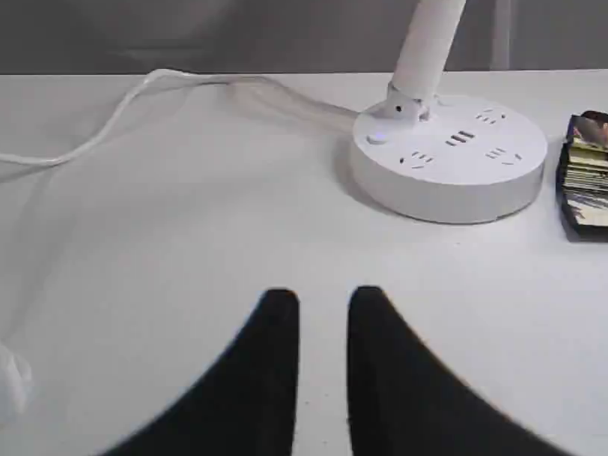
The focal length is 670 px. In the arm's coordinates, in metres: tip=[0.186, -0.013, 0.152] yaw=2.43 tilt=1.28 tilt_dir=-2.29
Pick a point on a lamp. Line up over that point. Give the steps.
Lamp: pixel (448, 159)
Going straight down, the gripper lands: below the picture
Error right in the picture ~ 0.096 m
Error up in the picture ~ 0.297 m
Picture right, in the arm's axes = (cos(yaw), sin(yaw)) = (cos(2.43), sin(2.43)) = (-0.757, 0.653)
Picture up, in the arm's axes = (-sin(yaw), cos(yaw)) = (-0.653, -0.757)
Move = error right * picture right + error up * picture up = 0.096 * (-0.757, 0.653) + 0.297 * (-0.653, -0.757) = (-0.267, -0.162) m
Goal = tip + move = (0.186, -0.013) + (-0.267, -0.162) = (-0.081, -0.175) m
Length of the move = sqrt((-0.267)**2 + (-0.162)**2) = 0.312 m
Lined up before moving (within 0.02 m)? 0.312 >= 0.02, so no
